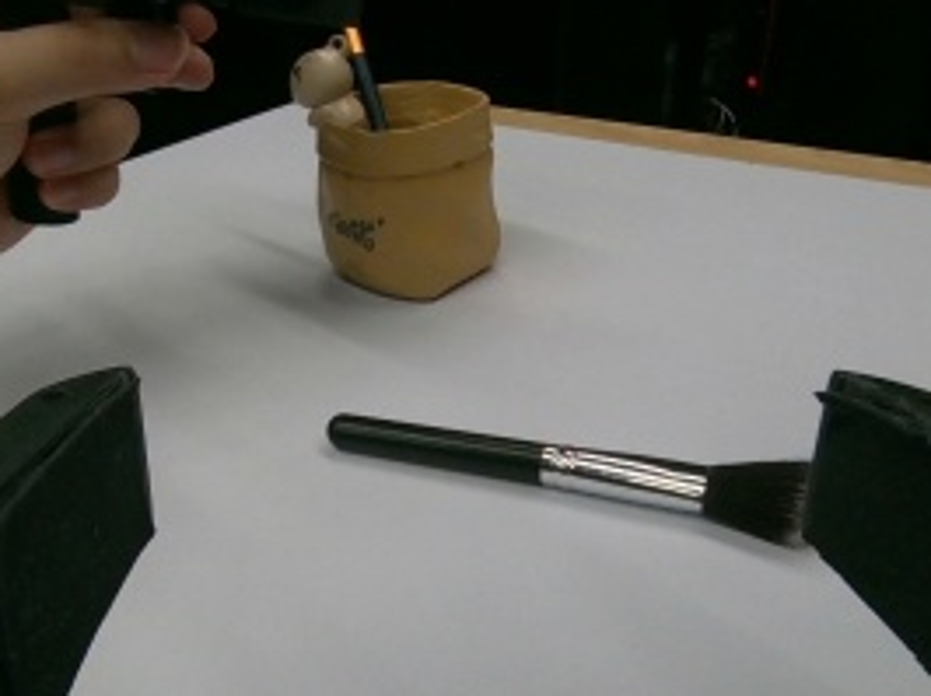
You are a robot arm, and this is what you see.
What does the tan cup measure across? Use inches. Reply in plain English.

It measures about 2.9 in.

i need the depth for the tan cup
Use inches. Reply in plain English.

Maybe 12.5 in.

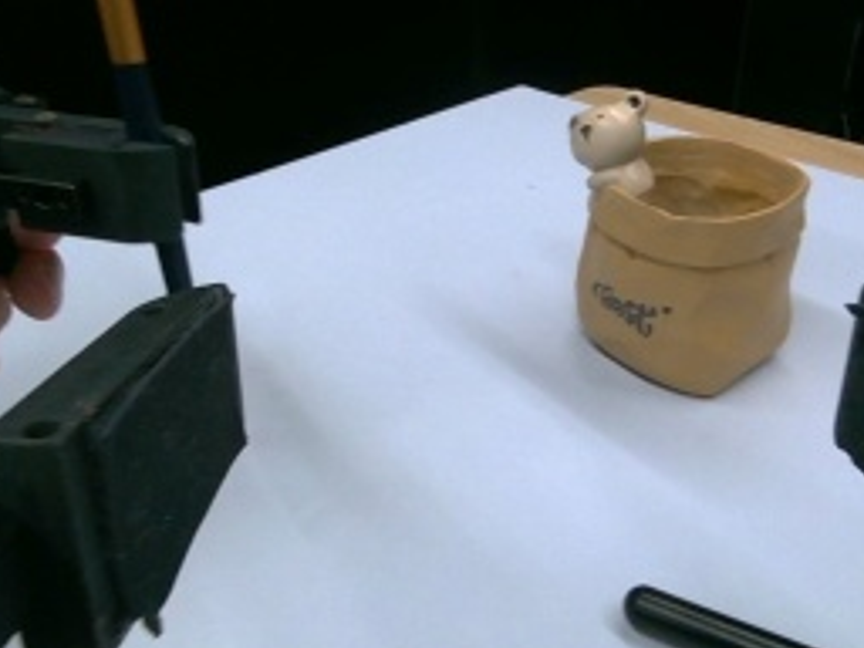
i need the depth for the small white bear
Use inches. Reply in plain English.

Maybe 10.3 in.

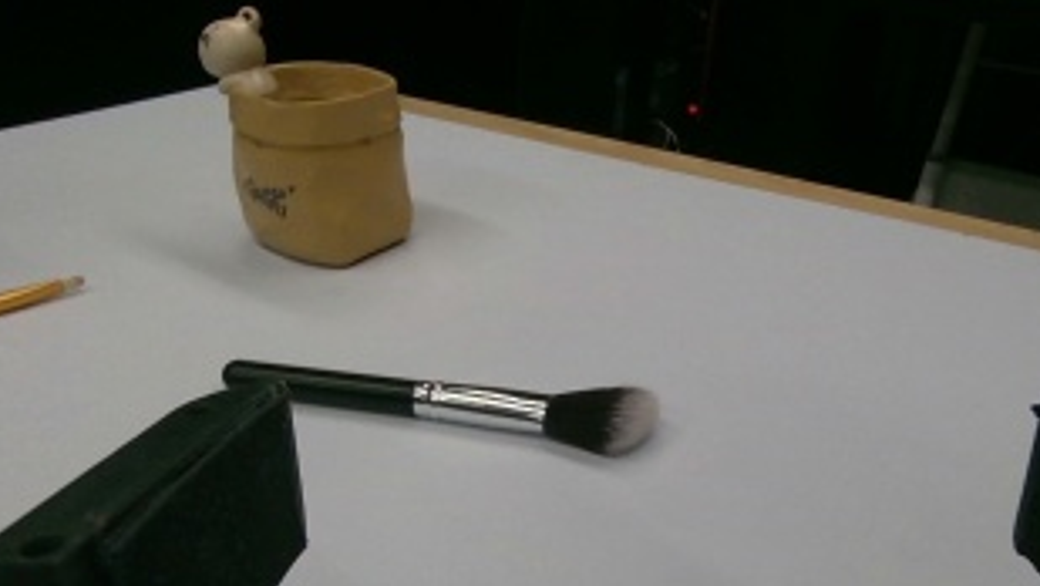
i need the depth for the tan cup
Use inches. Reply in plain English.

Maybe 12.7 in.

